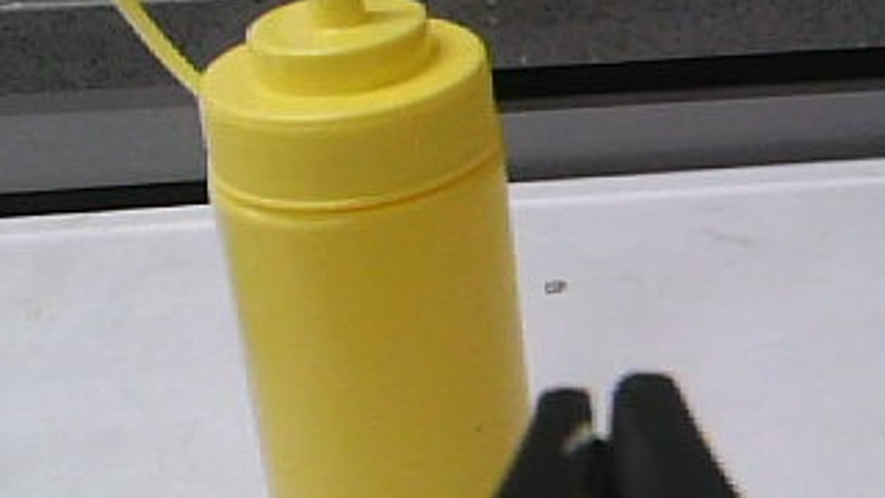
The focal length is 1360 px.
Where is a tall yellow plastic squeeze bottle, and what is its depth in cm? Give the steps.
Location: (358, 192)
Edges: (240, 308), (510, 239)
Apparent size = √((510 - 240)² + (308 - 239)²) = 279 px
Real size ≈ 6.1 cm
Distance from the camera = focal length · real size / apparent size = 1360 · 6.1 / 279 = 29.7 cm
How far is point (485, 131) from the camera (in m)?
0.292
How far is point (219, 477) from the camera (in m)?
0.428
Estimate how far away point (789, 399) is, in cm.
44.7
